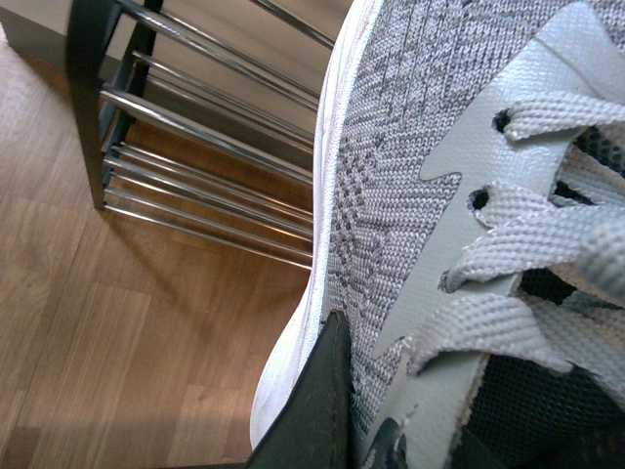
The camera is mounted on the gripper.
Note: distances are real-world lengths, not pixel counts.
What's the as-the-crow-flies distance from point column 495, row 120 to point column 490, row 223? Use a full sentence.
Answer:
The actual distance between point column 495, row 120 and point column 490, row 223 is close to 2.0 centimeters.
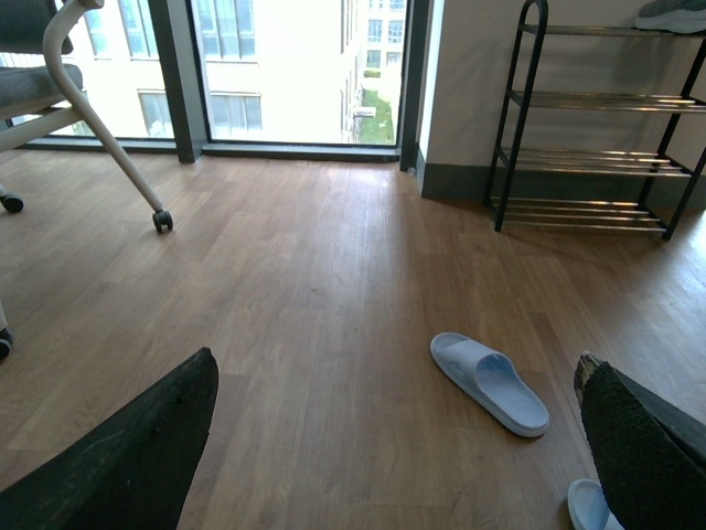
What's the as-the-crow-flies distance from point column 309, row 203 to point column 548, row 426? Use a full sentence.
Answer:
The actual distance between point column 309, row 203 and point column 548, row 426 is close to 96.3 centimeters.
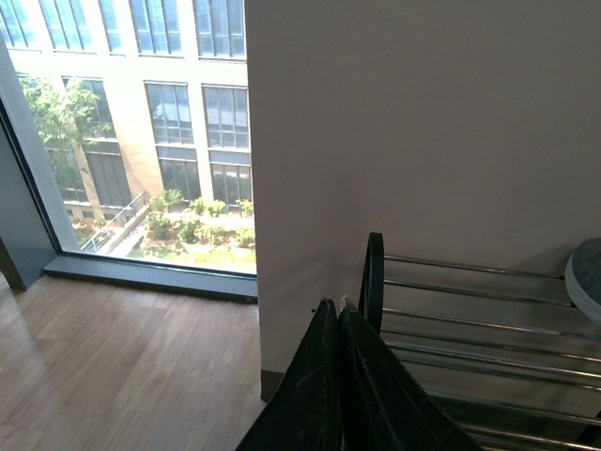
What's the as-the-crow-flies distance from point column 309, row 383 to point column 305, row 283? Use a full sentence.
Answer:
The actual distance between point column 309, row 383 and point column 305, row 283 is close to 58.5 centimeters.
